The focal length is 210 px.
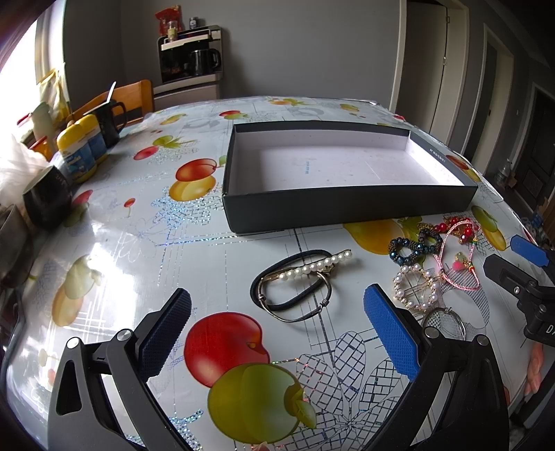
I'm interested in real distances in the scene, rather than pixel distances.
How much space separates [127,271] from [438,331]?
0.21 metres

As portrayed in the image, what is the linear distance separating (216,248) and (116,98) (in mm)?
805

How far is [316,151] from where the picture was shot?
0.939 feet

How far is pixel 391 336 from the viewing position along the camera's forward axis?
0.07 meters

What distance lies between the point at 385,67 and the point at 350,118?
135.4 centimetres

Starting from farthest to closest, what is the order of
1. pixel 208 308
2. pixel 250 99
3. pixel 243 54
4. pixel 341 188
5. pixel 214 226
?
pixel 243 54 → pixel 250 99 → pixel 214 226 → pixel 341 188 → pixel 208 308

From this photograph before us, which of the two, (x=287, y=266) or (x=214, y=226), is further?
(x=214, y=226)

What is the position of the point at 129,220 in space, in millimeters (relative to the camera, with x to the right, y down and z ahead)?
(-164, -10, 195)

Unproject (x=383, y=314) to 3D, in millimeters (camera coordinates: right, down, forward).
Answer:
(49, 39, 85)

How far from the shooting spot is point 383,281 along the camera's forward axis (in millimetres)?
146

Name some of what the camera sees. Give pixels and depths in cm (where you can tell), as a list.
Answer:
- black hair tie [295,301]
- black mug [109,121]: 35.2 cm
- shallow black box [347,206]: 17.2 cm
- green pendant [454,263]: 14.7 cm
- pearl ring clip [414,289]
- pearl hair clip [317,266]: 14.6 cm

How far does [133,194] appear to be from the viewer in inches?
9.08

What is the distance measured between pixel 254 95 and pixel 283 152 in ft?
4.12

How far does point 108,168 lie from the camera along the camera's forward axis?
0.965ft

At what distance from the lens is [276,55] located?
1050 millimetres

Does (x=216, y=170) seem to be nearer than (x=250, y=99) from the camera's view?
Yes

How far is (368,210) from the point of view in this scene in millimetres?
179

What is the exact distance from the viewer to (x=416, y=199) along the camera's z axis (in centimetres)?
17.6
